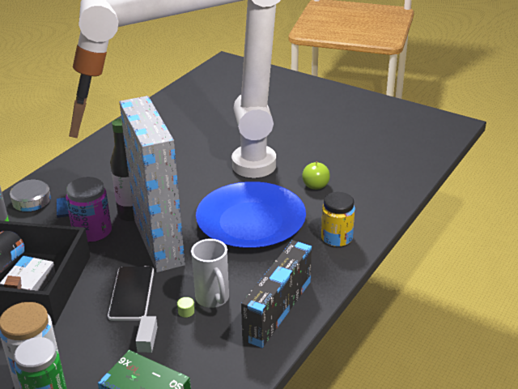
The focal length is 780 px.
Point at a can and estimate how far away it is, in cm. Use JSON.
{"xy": [30, 195], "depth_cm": 173.4}
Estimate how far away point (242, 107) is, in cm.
177.1
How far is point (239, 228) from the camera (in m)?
1.679
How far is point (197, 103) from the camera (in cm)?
214.6
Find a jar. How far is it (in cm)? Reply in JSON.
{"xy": [39, 365], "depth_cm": 116.9}
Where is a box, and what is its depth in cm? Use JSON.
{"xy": [153, 181], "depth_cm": 144.9}
